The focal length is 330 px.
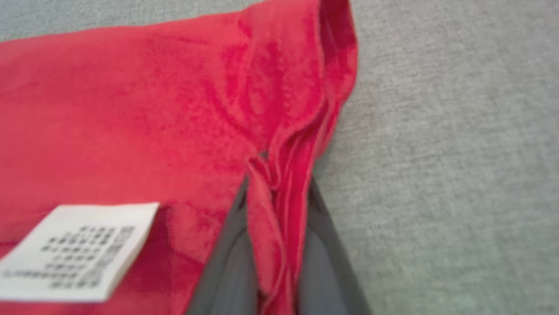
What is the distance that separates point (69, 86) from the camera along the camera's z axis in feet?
0.365

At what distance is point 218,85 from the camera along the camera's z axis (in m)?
0.106

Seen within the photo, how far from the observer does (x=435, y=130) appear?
0.095m

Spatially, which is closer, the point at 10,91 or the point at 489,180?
the point at 489,180

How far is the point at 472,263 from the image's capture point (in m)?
0.079

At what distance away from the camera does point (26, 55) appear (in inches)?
4.45

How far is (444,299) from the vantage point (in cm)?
7.7

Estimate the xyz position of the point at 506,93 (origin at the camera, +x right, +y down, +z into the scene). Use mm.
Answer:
(68, -19, 95)

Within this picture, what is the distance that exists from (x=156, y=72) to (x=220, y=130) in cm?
3.3

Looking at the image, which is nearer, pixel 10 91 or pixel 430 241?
pixel 430 241

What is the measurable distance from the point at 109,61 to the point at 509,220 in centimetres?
13.0

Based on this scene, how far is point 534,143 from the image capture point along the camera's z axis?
8.8cm

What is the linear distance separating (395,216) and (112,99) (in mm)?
99

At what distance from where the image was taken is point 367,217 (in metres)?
0.088

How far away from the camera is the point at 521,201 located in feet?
0.270

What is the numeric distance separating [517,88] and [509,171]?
0.093ft

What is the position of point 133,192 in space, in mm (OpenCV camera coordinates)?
(-44, 10, 98)

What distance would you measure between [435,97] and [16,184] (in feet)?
0.447

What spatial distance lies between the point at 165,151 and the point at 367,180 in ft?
0.206

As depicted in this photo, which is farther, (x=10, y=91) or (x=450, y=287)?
(x=10, y=91)

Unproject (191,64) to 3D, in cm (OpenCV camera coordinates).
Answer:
(-3.0, -3.2, 10.9)
